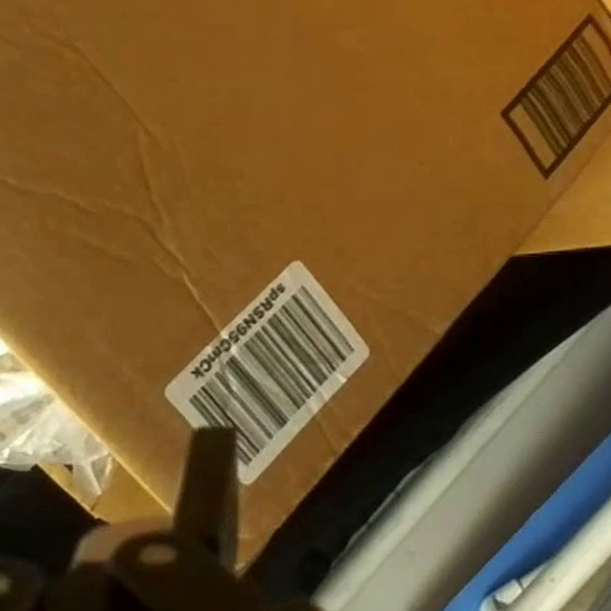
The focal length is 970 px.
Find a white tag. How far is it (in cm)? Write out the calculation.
Pixel: (271, 369)
Opposite edges: (227, 327), (313, 417)
Size in pixels = √((313 − 227)² + (417 − 327)²) = 124 px
Real size ≈ 5.1 cm
Distance from the camera = focal length × real size / size in pixels = 970 × 5.1 / 124 = 39.9 cm
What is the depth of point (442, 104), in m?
0.43
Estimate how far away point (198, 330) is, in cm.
37.1
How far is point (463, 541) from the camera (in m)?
1.19
